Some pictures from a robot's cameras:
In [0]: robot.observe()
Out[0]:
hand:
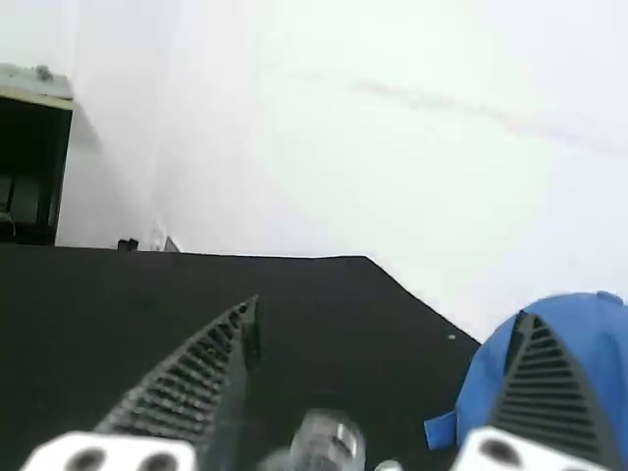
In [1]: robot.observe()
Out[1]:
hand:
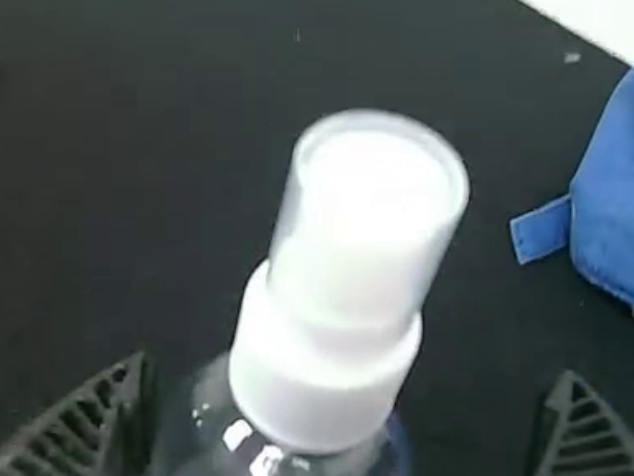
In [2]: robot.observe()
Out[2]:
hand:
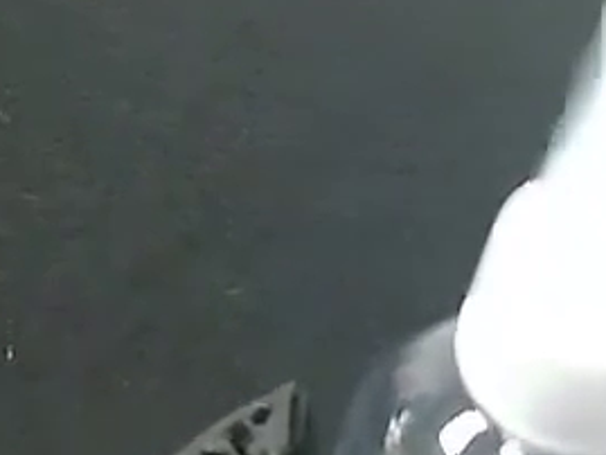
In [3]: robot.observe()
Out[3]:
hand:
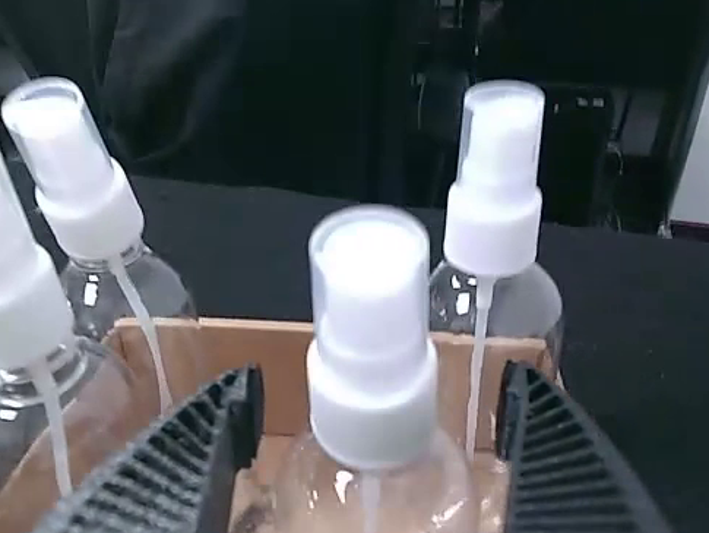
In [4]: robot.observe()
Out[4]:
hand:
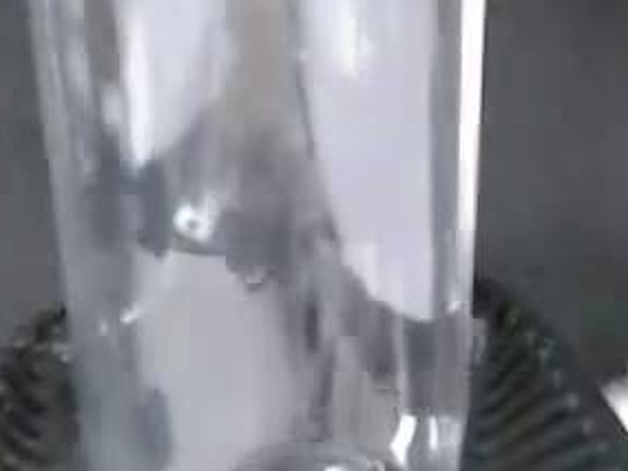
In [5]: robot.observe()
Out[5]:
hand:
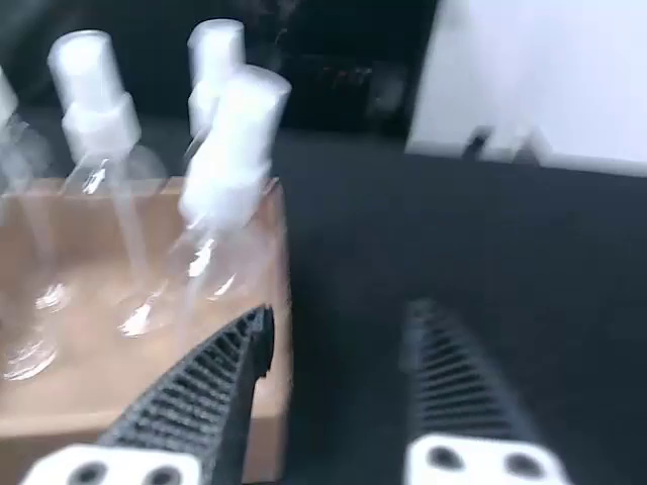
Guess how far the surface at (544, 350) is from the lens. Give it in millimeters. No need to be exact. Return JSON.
{"value_mm": 248}

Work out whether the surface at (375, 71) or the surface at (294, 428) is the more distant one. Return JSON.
{"value": "surface at (375, 71)"}

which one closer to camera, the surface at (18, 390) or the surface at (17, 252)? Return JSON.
{"value": "surface at (18, 390)"}

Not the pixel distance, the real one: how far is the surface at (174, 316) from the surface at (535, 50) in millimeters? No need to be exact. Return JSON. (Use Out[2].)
{"value_mm": 152}

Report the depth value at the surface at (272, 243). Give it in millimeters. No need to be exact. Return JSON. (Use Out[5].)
{"value_mm": 243}

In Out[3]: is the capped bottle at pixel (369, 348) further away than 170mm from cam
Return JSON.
{"value": false}

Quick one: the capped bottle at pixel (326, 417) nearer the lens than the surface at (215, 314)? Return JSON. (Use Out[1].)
{"value": true}

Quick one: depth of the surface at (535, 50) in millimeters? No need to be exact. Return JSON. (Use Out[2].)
{"value_mm": 313}

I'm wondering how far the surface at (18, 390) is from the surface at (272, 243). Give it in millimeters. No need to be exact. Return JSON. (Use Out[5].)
{"value_mm": 141}

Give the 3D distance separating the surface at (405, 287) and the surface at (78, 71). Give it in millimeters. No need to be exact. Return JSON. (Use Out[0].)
{"value_mm": 1410}

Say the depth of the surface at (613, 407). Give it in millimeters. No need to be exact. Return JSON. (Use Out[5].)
{"value_mm": 223}

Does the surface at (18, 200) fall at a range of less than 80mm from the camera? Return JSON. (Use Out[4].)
{"value": false}

